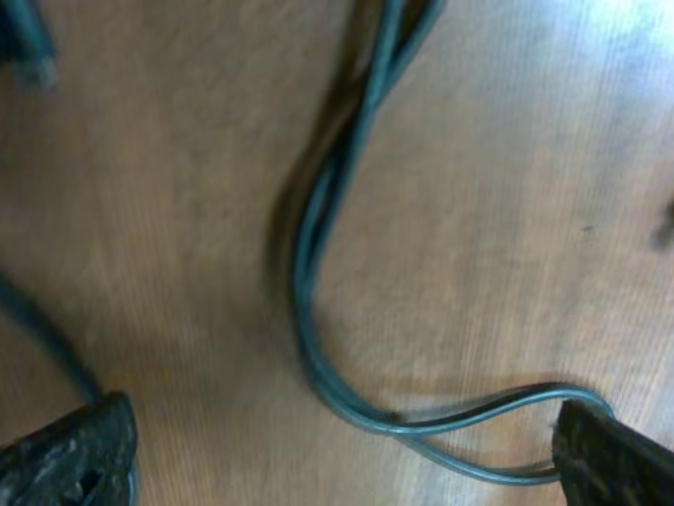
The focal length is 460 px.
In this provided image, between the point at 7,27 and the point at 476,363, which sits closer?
the point at 7,27

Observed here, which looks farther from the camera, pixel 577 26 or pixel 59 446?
pixel 577 26

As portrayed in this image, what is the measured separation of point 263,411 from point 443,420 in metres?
0.074

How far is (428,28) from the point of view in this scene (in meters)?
0.124

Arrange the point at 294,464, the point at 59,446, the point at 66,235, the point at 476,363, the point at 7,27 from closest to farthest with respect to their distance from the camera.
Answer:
the point at 59,446 < the point at 7,27 < the point at 66,235 < the point at 476,363 < the point at 294,464

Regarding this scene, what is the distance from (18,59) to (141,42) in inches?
1.38

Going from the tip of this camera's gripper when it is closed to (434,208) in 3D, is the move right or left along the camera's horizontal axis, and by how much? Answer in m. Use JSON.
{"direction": "right", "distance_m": 0.030}

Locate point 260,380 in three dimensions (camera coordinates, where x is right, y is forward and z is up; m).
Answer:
(-0.030, 0.179, -0.050)

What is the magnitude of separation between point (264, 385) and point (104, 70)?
0.398ft

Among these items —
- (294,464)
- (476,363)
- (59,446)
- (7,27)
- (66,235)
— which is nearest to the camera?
(59,446)

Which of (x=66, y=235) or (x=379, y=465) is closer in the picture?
(x=66, y=235)

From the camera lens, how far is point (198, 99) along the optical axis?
134 mm

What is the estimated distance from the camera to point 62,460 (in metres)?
0.072

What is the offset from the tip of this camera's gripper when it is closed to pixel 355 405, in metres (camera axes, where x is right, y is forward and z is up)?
(0.005, 0.087, -0.026)

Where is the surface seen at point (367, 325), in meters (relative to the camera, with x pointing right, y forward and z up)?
(0.011, 0.168, -0.027)

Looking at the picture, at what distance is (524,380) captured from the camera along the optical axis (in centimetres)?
18.0

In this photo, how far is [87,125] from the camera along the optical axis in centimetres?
13.8

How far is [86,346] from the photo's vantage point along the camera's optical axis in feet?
0.563

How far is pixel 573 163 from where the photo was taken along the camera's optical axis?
5.64 inches

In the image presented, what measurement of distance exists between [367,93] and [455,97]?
27 millimetres

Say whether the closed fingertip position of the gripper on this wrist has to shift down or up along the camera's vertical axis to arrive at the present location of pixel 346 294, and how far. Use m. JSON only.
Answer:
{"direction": "up", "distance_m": 0.020}

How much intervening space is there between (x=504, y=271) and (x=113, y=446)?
0.422 ft

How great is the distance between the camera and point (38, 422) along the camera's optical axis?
187mm

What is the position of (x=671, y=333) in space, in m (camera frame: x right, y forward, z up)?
(0.130, 0.172, -0.031)

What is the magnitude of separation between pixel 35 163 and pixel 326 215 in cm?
9.1

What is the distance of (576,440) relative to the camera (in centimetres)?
8.5

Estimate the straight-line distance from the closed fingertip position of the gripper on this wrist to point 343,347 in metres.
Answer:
0.078
